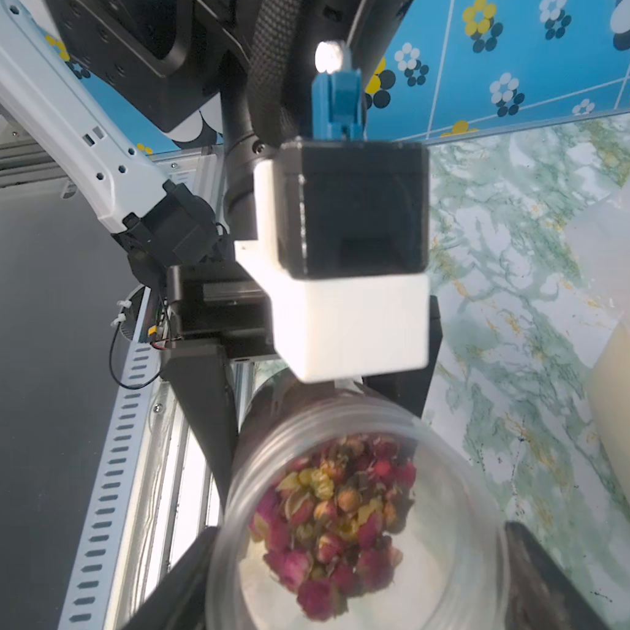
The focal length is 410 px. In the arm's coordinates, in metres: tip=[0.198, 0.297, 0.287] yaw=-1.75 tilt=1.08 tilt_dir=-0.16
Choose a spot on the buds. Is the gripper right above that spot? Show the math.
Buds: pixel (333, 528)
Spot straight below the gripper: (364, 605)
Gap right in the image ≈ -0.006 m
Gap up in the image ≈ 0.009 m
Image right, in the arm's axes = (cos(yaw), sin(yaw)) = (cos(-1.75), sin(-1.75)) = (-0.178, -0.984)
Image up, in the arm's axes = (-sin(yaw), cos(yaw)) = (0.984, -0.178)
Move = gap right × image right + gap up × image up = -0.006 × (-0.178, -0.984) + 0.009 × (0.984, -0.178) = (0.010, 0.004) m
Target = tip + move = (0.198, 0.297) + (0.010, 0.004) = (0.208, 0.301) m
Distance to move = √(0.010² + 0.004²) = 0.011 m
Lined up (within 0.02 m)? 0.011 < 0.02, so yes
